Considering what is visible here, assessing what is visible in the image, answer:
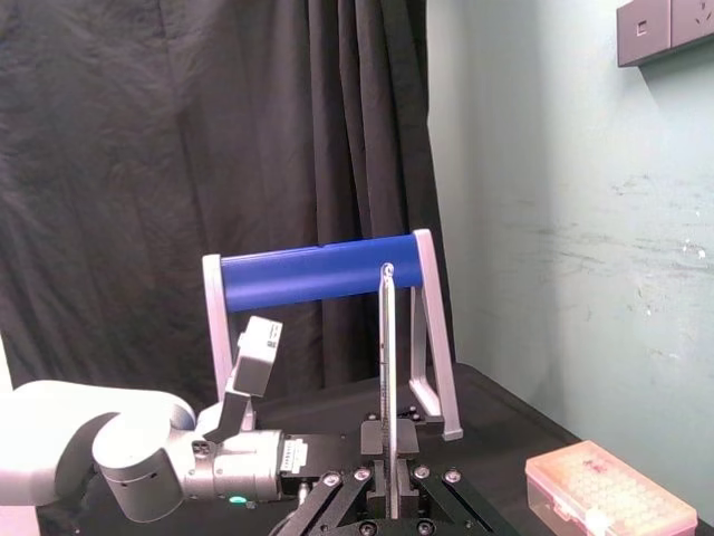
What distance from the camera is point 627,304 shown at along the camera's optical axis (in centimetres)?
78.0

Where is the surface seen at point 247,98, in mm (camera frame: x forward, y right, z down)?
(1155, -302, -465)

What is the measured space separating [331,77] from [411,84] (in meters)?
0.221

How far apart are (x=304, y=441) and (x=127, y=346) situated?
1131 mm

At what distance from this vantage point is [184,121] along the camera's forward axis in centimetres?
117.6

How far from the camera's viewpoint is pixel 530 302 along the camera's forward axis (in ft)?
3.449

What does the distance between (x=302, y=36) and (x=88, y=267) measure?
0.888 m

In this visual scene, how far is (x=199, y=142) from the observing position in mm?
1184

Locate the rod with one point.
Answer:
(387,381)

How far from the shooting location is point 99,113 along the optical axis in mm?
1193

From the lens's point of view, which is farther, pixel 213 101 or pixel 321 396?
pixel 213 101

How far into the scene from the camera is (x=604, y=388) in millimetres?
867

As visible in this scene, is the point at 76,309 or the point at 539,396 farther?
the point at 76,309

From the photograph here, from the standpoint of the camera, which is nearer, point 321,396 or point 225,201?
point 321,396

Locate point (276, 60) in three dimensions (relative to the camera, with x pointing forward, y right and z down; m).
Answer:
(1.116, -0.218, -0.547)

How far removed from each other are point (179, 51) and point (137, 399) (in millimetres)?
1053

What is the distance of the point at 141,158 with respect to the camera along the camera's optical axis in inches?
47.45

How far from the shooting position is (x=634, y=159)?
0.721 metres
